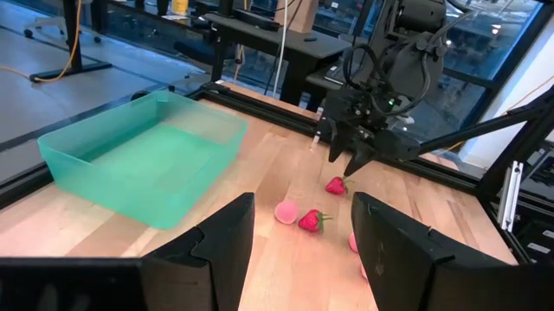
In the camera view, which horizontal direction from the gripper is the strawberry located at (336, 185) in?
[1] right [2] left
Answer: [1] right
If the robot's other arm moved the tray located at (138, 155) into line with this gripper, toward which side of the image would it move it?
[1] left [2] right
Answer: [2] right
